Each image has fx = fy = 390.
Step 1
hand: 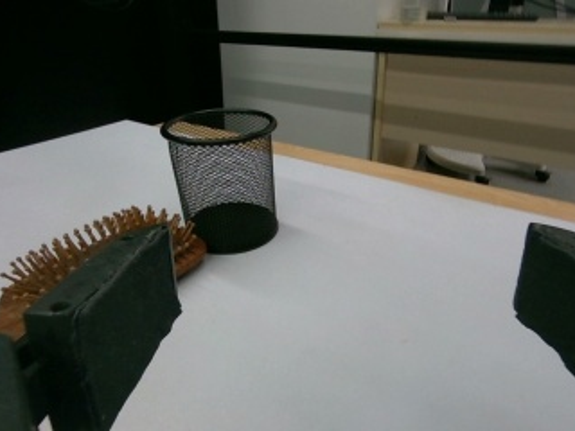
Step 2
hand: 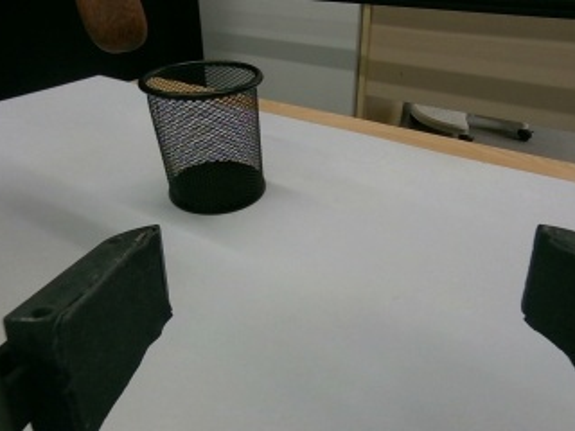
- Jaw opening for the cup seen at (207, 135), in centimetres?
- 7.5 centimetres
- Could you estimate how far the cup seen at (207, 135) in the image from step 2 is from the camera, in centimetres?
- 27.7 centimetres
